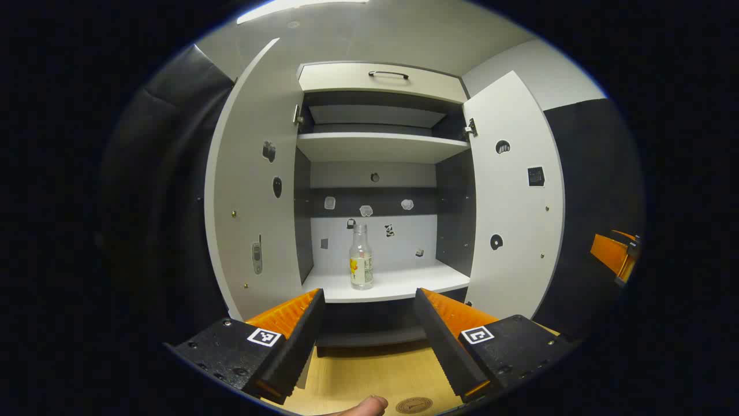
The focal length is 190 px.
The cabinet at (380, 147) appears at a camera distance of 0.513 m.
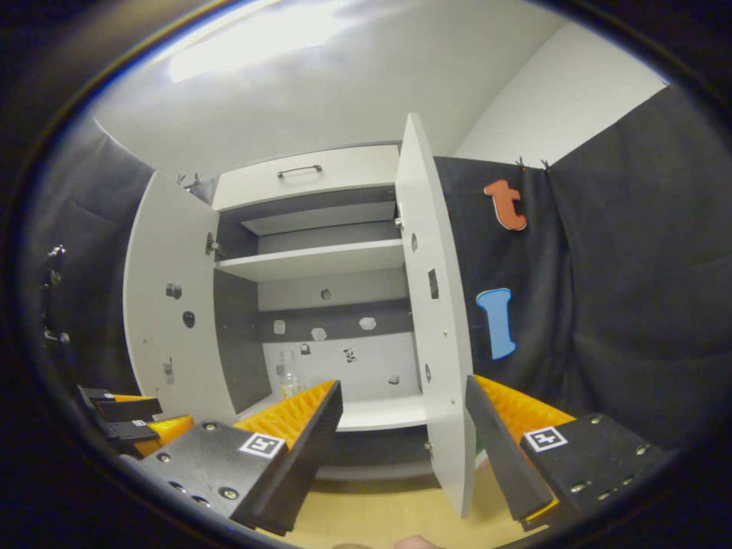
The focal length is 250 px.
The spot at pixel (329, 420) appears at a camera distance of 0.115 m.
